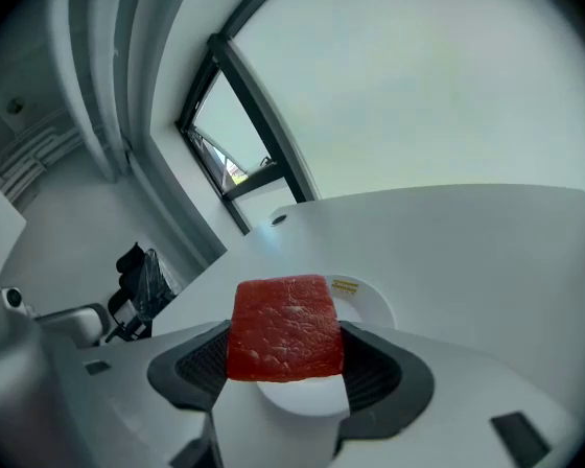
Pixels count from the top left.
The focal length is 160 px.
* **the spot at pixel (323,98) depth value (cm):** 52.1
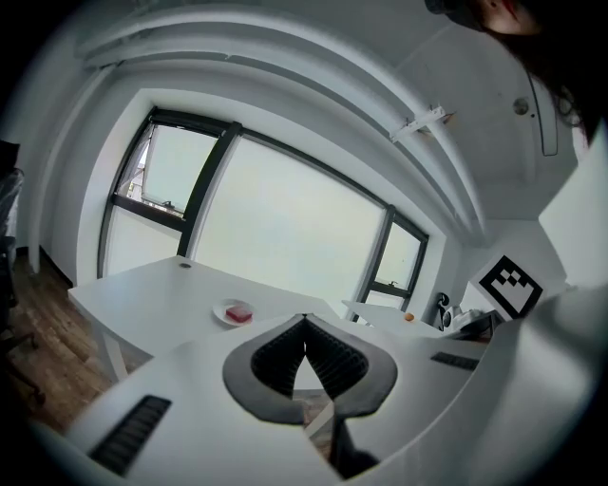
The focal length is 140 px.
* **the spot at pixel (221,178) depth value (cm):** 73.4
